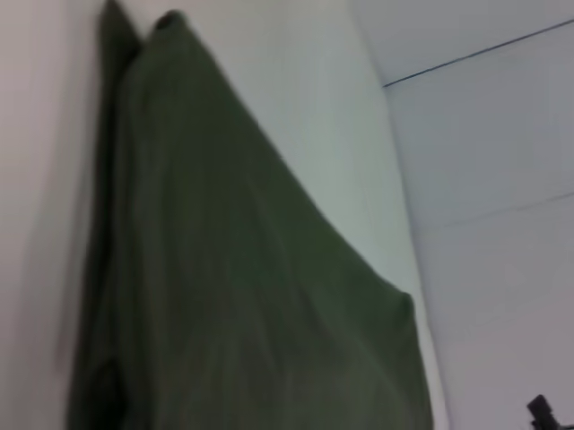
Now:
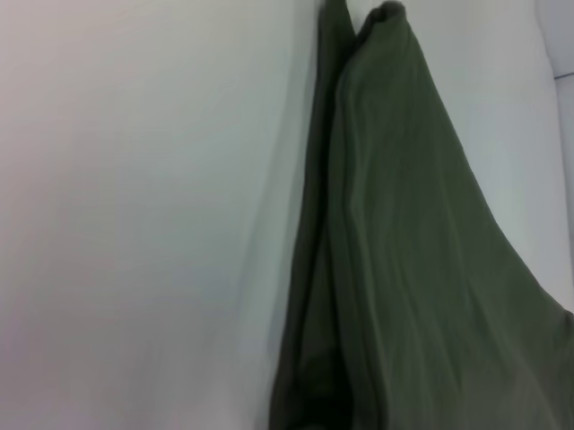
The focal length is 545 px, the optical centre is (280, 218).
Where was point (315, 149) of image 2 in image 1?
[104, 155]
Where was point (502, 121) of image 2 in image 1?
[330, 126]
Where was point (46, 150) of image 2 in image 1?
out of view
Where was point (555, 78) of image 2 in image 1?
[384, 86]
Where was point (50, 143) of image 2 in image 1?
out of view
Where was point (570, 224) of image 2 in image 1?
[410, 217]
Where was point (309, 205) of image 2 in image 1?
[98, 212]
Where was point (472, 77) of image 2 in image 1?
[293, 85]
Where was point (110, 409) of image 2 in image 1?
out of view
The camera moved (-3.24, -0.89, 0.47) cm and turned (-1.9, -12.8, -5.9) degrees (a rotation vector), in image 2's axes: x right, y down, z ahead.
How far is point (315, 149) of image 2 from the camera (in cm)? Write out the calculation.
In image 1: (104, 155)
Lens distortion: small
Without the rotation = (104, 155) rotated by (1.9, 12.8, 5.9) degrees = (239, 129)
Shift in x = 239 - 315 = -76 px
Pixels from centre = 239 - 280 = -41 px
Depth = (focal length · move right - pixels from centre · move ahead) / shift = (545 · (-3.24) - (-41) · 0.47) / (-76) = (-1765.8 - (-19.27)) / (-76) = -1746.53 / (-76) = 23.0 cm
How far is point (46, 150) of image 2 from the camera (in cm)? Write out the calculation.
In image 1: out of view, so can't triangulate
Depth by eye ≈ 12.6 cm
